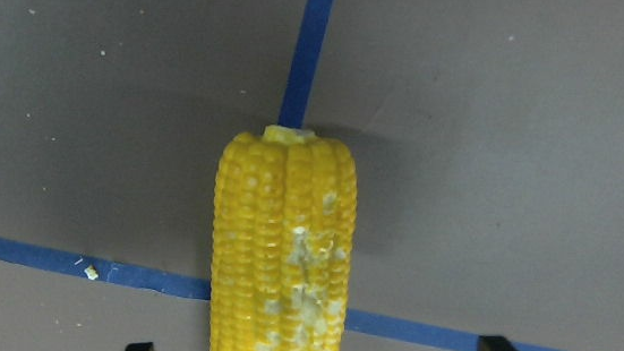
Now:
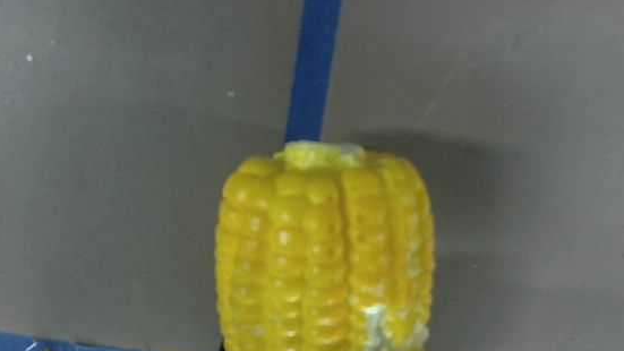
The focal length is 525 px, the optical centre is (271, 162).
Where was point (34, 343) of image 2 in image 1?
[81, 259]
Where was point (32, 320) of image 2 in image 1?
[81, 242]
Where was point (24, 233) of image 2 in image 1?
[83, 178]
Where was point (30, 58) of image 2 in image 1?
[103, 52]
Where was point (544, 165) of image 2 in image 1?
[448, 160]
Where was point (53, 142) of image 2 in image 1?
[113, 114]
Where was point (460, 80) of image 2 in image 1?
[398, 98]
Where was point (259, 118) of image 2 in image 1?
[261, 111]
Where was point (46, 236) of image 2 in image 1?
[100, 181]
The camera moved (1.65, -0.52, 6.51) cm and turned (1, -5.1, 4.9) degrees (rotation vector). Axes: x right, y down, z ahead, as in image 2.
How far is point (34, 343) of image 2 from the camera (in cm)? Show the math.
In image 1: (81, 259)
Lens distortion: small
Corrected for the turn = (81, 259) rotated by (-1, 5.1, -4.9) degrees = (141, 279)
Parallax in x = 141 - 34 = 107 px
Pixels from centre = 141 - 271 = -130 px
Depth = (focal length * move right - pixels from centre * move ahead) / parallax = (525 * 1.65 - (-130) * 6.51) / 107 = (866.25 - (-846.3)) / 107 = 1712.55 / 107 = 16.0 cm
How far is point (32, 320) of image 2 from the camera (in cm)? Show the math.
In image 1: (81, 242)
Lens distortion: small
Corrected for the turn = (81, 242) rotated by (-1, 5.1, -4.9) degrees = (139, 263)
Parallax in x = 139 - 32 = 107 px
Pixels from centre = 139 - 271 = -132 px
Depth = (focal length * move right - pixels from centre * move ahead) / parallax = (525 * 1.65 - (-132) * 6.51) / 107 = (866.25 - (-859.32)) / 107 = 1725.57 / 107 = 16.1 cm
